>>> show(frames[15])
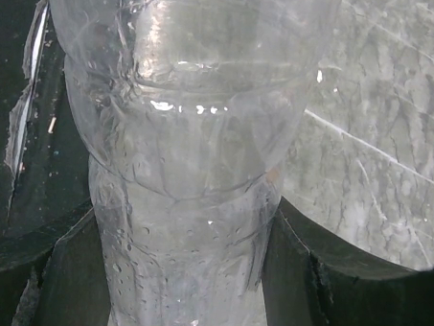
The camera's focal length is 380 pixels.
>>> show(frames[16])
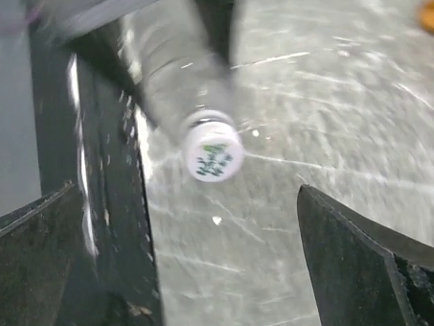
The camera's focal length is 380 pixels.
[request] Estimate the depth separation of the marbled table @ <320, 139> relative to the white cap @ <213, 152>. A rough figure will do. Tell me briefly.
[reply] Roughly 243 millimetres.
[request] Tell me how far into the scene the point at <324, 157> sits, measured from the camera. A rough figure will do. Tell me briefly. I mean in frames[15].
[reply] I'd say 265 millimetres.
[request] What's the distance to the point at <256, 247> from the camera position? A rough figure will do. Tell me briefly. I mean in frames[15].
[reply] I'd say 112 millimetres.
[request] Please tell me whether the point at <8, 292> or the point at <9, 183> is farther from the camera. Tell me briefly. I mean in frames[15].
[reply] I'd go with the point at <9, 183>.
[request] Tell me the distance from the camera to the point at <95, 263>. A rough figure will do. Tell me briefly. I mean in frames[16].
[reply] About 408 millimetres from the camera.
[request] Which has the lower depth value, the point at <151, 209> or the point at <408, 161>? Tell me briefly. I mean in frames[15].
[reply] The point at <151, 209>, I think.
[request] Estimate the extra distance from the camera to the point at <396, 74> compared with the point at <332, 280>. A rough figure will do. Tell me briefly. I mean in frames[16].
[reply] It's 324 millimetres deeper.
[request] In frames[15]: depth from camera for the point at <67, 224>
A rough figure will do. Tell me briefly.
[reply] I'd estimate 100 millimetres.
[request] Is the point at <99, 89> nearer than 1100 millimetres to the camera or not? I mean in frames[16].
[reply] yep
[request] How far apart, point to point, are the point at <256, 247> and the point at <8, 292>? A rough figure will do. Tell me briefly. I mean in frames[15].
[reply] Roughly 69 millimetres in a straight line.
